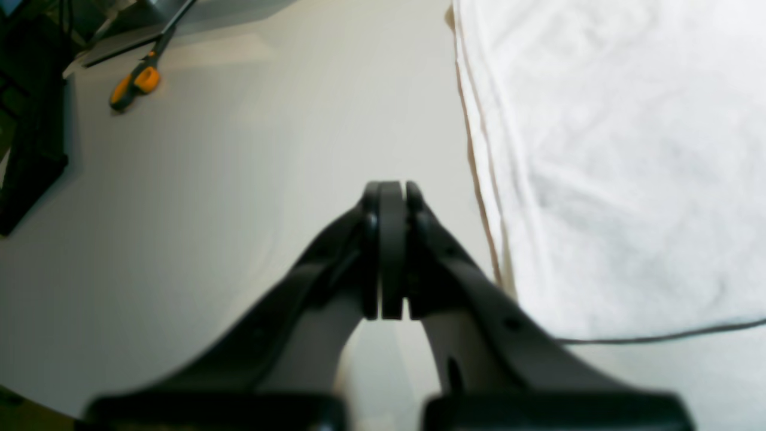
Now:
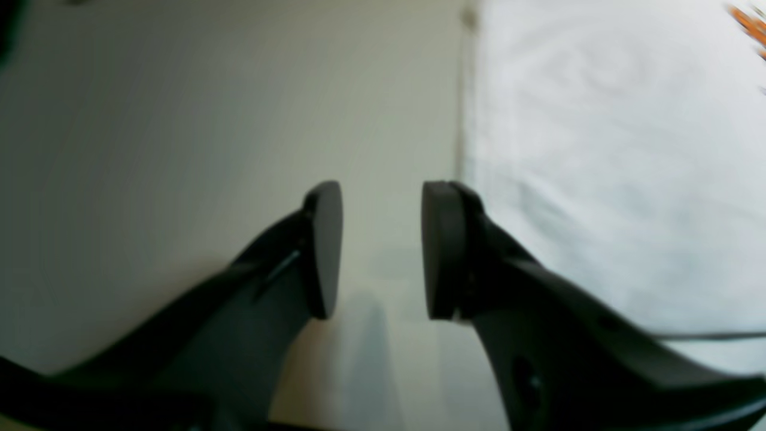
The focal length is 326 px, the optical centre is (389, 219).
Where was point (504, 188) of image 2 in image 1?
[514, 181]
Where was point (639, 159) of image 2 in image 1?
[672, 106]
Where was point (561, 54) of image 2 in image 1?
[556, 21]
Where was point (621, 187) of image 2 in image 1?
[655, 144]
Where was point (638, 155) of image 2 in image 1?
[670, 102]
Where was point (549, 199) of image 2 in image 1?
[567, 180]
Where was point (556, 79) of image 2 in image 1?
[554, 50]
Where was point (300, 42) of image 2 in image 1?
[303, 98]
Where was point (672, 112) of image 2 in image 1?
[706, 40]
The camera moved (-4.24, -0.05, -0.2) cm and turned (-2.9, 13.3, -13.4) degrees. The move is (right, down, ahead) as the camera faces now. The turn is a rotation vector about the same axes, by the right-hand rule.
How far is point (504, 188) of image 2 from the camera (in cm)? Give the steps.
Same point in image 1: (514, 181)
Lens distortion: small
With the camera's turn undone = (514, 181) rotated by (2.9, -13.3, 13.4) degrees = (441, 187)
Parallax in x = 441 - 504 = -63 px
Pixels from centre = 441 - 389 = 52 px
Depth = (focal length · move right - pixels from centre · move ahead) / parallax = (326 · (-4.24) - 52 · (-0.2)) / (-63) = (-1382.24 - (-10.4)) / (-63) = -1371.84 / (-63) = 21.8 cm
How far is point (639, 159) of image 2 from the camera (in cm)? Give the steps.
Same point in image 1: (672, 106)
Lens distortion: small
With the camera's turn undone = (672, 106) rotated by (2.9, -13.3, 13.4) degrees = (579, 158)
Parallax in x = 579 - 639 = -60 px
Pixels from centre = 579 - 389 = 190 px
Depth = (focal length · move right - pixels from centre · move ahead) / parallax = (326 · (-4.24) - 190 · (-0.2)) / (-60) = (-1382.24 - (-38)) / (-60) = -1344.24 / (-60) = 22.4 cm
